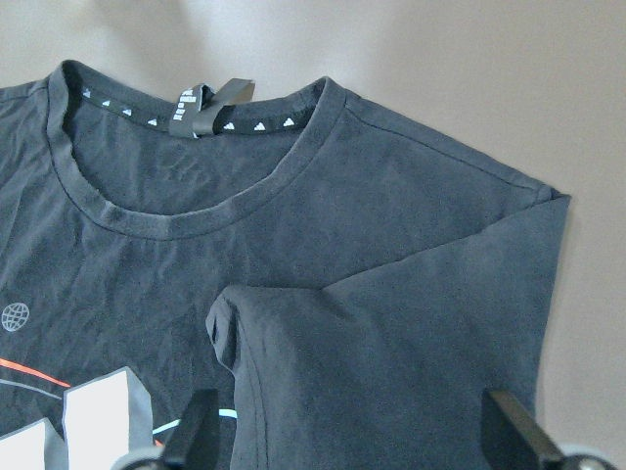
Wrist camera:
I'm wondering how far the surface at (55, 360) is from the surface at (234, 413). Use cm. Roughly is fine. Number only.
11

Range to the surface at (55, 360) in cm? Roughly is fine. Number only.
25

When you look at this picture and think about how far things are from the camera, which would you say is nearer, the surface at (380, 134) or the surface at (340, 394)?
surface at (340, 394)

